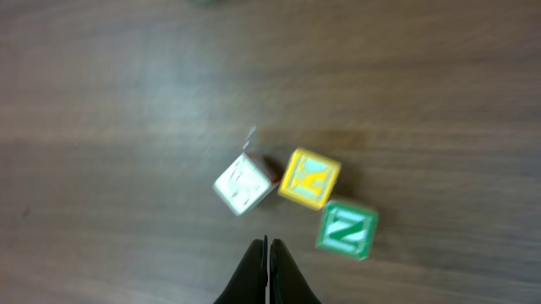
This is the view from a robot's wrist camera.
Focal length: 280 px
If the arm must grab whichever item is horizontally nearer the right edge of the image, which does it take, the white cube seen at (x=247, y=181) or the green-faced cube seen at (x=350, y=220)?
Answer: The green-faced cube.
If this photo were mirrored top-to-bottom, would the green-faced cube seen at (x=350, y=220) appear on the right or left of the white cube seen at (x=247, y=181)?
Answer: Right.
